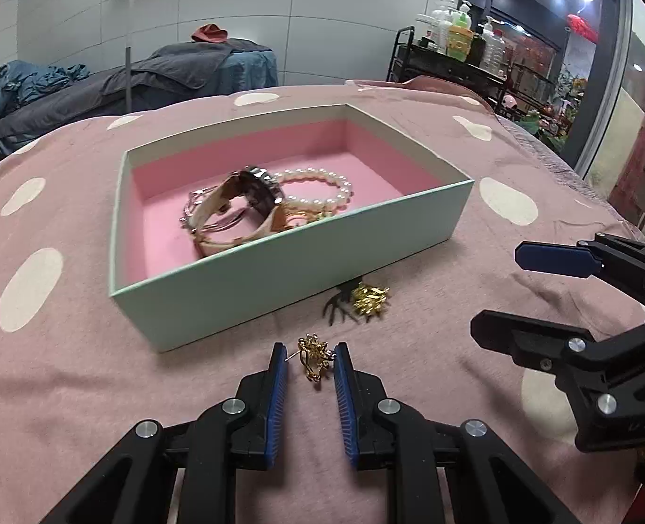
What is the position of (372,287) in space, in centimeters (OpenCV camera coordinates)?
(2.7, 1.4, 15.4)

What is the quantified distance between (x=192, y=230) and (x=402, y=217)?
11.7 centimetres

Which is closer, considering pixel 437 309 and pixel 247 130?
pixel 437 309

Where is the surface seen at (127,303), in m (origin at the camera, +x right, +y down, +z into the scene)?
(-0.074, 0.015, 0.091)

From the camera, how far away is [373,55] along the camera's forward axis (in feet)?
3.508

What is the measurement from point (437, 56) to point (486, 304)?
2.860ft

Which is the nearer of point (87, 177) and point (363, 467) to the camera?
point (363, 467)

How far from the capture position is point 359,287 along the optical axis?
151 millimetres

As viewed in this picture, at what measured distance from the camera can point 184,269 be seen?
0.316 ft

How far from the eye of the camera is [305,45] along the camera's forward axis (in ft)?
3.508

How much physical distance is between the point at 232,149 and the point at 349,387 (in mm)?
205

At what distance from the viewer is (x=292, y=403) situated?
0.357 feet

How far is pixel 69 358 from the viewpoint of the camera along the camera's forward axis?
0.316 ft

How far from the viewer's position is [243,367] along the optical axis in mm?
119

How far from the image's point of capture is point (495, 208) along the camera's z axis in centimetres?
22.0

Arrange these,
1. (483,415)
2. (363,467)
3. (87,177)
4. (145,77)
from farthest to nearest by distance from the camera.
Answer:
(145,77)
(87,177)
(483,415)
(363,467)

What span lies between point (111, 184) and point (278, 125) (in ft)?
0.529

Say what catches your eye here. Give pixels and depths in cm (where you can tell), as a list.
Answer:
- watch [244,204]
- mint box [291,274]: 12.9 cm
- gold earring [315,360]: 12.1 cm
- pearl bracelet [324,185]
